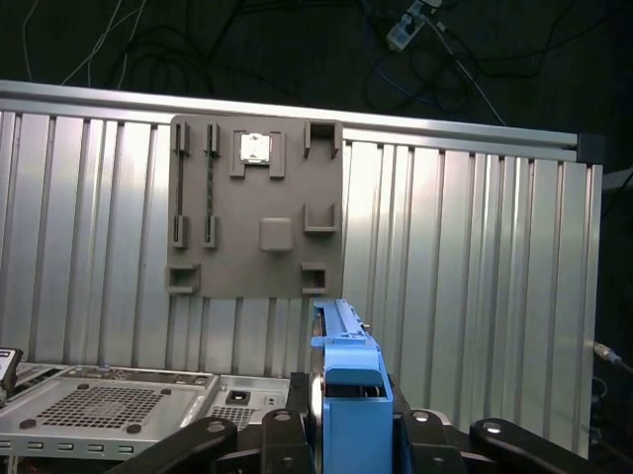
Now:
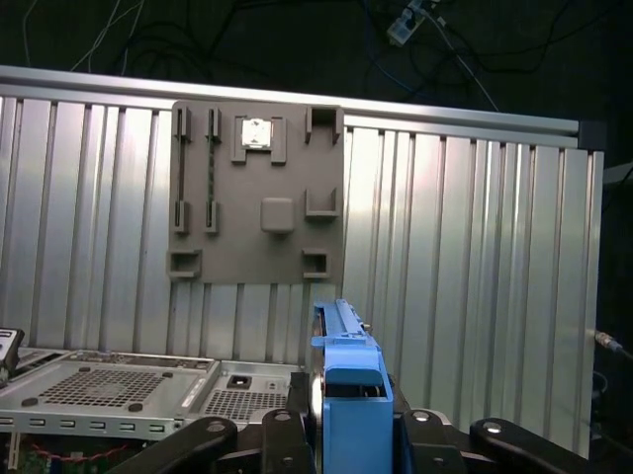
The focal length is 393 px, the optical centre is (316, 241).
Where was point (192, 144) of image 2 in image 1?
[190, 158]
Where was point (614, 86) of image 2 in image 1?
[614, 91]
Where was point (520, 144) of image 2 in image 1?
[519, 157]
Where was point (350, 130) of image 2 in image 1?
[349, 144]
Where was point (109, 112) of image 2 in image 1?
[108, 126]
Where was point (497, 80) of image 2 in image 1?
[496, 85]
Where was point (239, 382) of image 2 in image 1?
[238, 398]
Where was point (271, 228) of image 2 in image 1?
[269, 248]
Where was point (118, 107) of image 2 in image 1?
[116, 121]
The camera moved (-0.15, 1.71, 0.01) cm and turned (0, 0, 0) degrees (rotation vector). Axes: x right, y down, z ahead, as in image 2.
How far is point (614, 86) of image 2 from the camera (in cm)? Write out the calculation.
Match in image 1: (614, 91)
Lens distortion: small
Without the rotation = (614, 91) rotated by (0, 0, 0) degrees = (614, 91)
Disparity in y = 91 - 86 = 5 px, too small to triangulate
Estimated depth ≈ 131.3 cm
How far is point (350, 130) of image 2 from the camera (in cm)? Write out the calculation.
Match in image 1: (349, 144)
Lens distortion: small
Without the rotation = (349, 144) rotated by (0, 0, 0) degrees = (349, 144)
Disparity in y = 144 - 130 = 14 px
Pixels from centre = 144 - 241 = -97 px
Depth = (focal length * move down - pixels from centre * move ahead) / disparity = (393 * 1.71 - (-97) * 0.01) / 14 = (672.03 - (-0.97)) / 14 = 673 / 14 = 48.1 cm
